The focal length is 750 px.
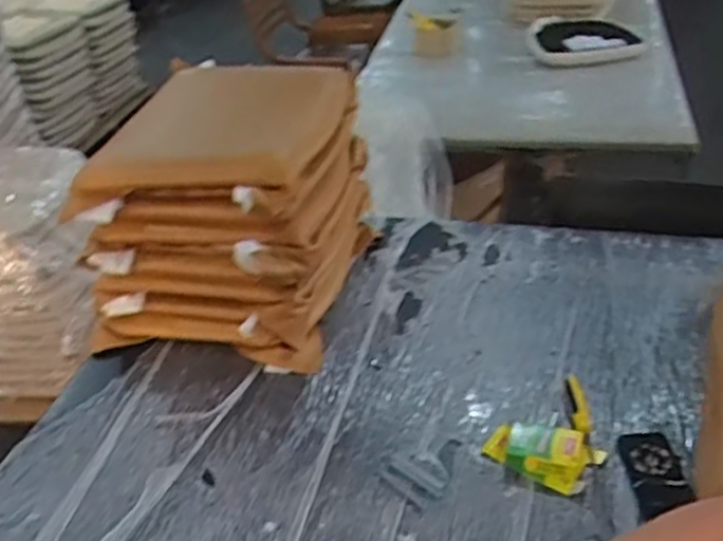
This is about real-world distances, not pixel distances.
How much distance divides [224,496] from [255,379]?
0.252 meters

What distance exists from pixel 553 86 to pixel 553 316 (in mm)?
1161

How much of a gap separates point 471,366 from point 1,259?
133.7cm

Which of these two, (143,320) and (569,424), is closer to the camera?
(569,424)

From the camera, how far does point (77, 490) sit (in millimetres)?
1216

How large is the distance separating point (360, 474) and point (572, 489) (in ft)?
1.077

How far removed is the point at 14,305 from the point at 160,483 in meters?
1.059

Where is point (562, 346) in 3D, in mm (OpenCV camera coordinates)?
(377, 141, 1413)

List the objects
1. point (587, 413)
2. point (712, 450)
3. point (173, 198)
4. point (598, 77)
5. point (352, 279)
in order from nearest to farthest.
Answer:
point (712, 450) → point (587, 413) → point (173, 198) → point (352, 279) → point (598, 77)

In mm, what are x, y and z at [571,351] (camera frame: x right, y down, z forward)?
(387, 149, 1393)

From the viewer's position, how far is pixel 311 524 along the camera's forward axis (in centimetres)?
114.8

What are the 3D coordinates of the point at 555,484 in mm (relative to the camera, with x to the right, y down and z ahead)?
(295, 326, 1148)

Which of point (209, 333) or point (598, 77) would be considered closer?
point (209, 333)

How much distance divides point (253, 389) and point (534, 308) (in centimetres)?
57.1

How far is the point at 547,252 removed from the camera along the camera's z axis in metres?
1.614

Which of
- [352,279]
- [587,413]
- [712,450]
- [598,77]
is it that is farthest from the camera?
[598,77]

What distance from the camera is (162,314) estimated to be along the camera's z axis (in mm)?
1480

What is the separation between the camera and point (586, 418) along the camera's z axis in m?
1.267

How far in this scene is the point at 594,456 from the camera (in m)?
1.182

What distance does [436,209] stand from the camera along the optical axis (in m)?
2.574

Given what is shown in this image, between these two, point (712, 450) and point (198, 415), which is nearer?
point (712, 450)

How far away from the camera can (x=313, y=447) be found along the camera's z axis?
1.262 m

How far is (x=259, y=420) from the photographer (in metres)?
1.344
